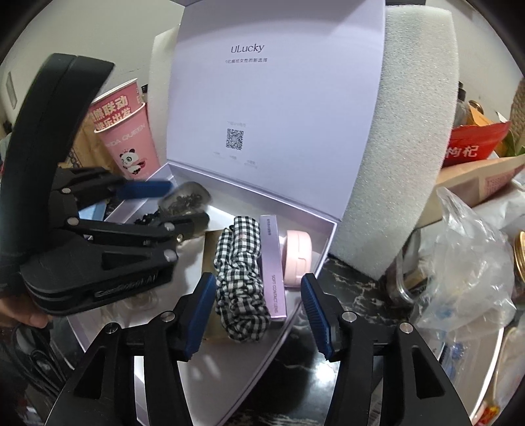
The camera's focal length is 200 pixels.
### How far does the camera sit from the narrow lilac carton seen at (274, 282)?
13.9 centimeters

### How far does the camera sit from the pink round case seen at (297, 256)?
15.4 centimeters

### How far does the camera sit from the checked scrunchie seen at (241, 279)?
12.9 centimeters

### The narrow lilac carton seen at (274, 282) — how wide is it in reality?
1.5 centimeters

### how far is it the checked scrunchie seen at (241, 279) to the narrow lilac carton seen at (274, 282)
2.5 centimeters

